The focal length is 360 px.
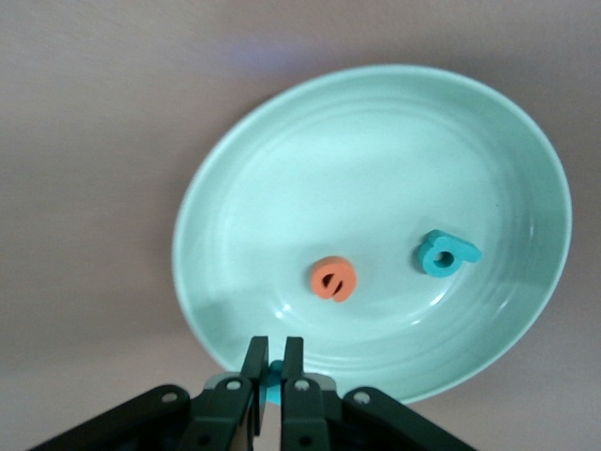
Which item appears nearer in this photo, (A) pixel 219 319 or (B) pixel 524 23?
(B) pixel 524 23

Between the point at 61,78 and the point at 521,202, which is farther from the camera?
the point at 521,202

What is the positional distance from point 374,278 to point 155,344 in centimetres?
14.5

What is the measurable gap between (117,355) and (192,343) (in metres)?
0.05

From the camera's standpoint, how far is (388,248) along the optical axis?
7.99 inches

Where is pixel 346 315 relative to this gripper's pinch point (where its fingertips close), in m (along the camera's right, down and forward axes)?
(0.037, -0.006, 0.057)

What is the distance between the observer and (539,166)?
168 mm

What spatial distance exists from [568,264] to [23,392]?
36.5cm

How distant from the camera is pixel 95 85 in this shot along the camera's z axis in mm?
164

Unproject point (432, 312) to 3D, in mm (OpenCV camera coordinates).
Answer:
(80, 53, 223)

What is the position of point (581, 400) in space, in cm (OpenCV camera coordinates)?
(21.0, 13.1, 27.2)

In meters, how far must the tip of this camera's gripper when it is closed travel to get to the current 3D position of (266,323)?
0.06

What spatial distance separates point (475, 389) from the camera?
26.3 centimetres

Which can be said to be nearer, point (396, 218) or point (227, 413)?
point (227, 413)

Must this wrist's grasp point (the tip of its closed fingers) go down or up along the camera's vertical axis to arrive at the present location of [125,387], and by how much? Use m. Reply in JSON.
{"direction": "down", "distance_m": 0.051}

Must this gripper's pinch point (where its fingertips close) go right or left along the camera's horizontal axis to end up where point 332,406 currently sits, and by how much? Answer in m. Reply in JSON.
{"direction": "right", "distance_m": 0.020}

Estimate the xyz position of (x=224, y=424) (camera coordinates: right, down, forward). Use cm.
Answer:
(-2.0, 5.1, 9.3)

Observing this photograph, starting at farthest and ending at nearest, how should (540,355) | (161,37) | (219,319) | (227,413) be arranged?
(540,355), (219,319), (161,37), (227,413)

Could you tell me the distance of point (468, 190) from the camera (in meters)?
0.19

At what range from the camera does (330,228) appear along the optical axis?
196 mm

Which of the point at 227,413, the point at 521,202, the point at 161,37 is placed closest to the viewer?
the point at 227,413

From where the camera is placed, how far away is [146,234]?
0.20 m

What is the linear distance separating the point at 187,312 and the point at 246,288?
1.40 inches

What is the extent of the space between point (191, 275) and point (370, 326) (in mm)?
114

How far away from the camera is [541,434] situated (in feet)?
0.95

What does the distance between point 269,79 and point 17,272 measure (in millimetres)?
179

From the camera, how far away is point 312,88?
0.15 m
